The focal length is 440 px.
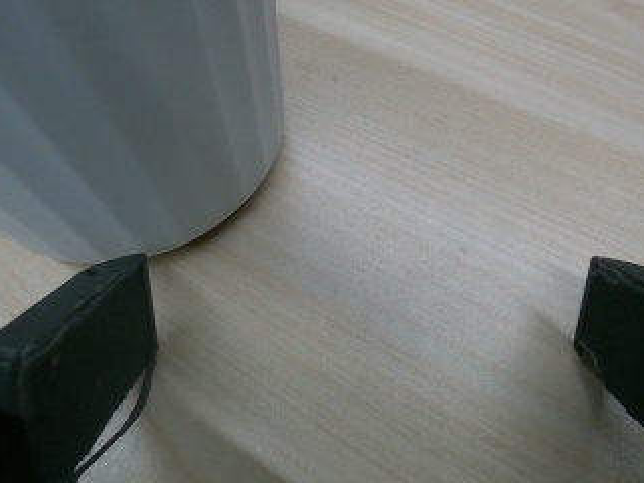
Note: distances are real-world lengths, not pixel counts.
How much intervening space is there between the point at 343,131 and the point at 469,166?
0.037m

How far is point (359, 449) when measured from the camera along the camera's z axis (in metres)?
0.089

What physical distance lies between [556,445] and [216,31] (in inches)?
3.98

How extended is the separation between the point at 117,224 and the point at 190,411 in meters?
0.042

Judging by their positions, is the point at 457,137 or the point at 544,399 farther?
the point at 457,137

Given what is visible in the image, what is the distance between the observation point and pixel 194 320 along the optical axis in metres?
0.101

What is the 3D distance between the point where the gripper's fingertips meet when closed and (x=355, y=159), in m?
0.031

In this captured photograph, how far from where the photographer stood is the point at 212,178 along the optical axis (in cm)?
9.0

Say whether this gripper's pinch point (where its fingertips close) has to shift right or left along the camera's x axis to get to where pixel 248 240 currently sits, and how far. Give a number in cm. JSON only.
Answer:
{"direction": "left", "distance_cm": 2.8}

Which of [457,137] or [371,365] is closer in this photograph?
[371,365]

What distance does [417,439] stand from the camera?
8.9 centimetres

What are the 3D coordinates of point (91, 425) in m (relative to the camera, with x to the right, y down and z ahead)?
(-0.035, 0.028, 0.066)

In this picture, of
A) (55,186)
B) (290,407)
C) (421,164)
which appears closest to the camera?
(55,186)

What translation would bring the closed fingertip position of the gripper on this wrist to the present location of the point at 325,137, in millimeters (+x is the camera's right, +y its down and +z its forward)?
(-9, -36, 13)

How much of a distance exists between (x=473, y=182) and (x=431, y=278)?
0.104 ft

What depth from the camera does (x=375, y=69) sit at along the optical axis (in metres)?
0.138

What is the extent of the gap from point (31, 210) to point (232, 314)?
1.78 inches

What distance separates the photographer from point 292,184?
0.389 feet

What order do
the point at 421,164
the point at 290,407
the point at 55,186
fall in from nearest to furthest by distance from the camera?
the point at 55,186 → the point at 290,407 → the point at 421,164

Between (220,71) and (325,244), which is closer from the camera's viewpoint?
(220,71)

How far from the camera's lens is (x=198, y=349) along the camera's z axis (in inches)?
3.87

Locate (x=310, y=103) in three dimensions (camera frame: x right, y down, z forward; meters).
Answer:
(-0.003, -0.042, 0.132)

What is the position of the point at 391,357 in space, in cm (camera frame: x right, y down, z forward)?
(1.5, 2.6, 9.7)

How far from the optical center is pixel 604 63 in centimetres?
13.9

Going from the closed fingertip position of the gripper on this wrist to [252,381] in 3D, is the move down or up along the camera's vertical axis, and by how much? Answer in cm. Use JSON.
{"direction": "down", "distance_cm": 2.4}

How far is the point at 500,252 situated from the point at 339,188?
0.145 ft

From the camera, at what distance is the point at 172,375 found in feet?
0.314
